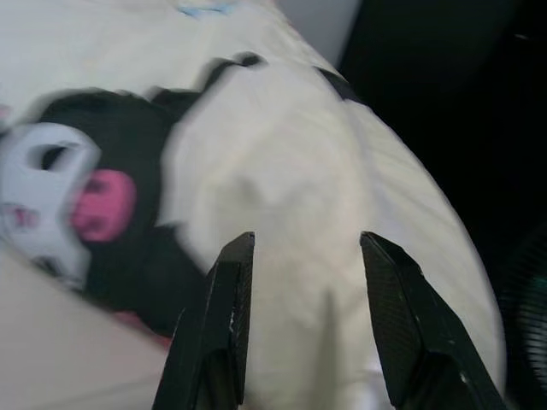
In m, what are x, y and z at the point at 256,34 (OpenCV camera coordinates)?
(-0.012, -0.132, 0.274)

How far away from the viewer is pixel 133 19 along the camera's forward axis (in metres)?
0.290

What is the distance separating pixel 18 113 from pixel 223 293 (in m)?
0.199

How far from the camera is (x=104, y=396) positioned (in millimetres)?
182

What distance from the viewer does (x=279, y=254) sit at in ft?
0.499

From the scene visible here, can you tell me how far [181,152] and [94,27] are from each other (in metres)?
0.160

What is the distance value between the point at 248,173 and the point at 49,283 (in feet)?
0.465

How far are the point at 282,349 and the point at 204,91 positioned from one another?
151mm

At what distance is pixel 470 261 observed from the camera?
0.947 feet

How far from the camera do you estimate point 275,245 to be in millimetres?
154

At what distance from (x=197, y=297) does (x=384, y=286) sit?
0.048 metres

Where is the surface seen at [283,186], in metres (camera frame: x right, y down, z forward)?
(0.005, -0.007, 0.161)

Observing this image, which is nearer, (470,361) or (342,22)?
(470,361)

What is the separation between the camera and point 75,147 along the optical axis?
0.634ft

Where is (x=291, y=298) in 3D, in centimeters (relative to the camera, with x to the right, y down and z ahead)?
(0.9, 4.2, 14.8)

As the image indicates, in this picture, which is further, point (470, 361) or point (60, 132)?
point (60, 132)

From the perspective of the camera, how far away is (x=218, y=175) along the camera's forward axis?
0.173 m

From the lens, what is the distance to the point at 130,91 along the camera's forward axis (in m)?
0.214

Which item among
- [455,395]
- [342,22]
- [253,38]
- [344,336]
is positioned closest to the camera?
[455,395]

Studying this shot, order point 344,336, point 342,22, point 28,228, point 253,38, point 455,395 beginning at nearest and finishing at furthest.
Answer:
point 455,395 → point 344,336 → point 28,228 → point 253,38 → point 342,22

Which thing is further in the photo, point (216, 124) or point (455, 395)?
point (216, 124)

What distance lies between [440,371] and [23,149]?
0.224 meters

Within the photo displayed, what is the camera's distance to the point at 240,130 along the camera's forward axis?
0.187 metres
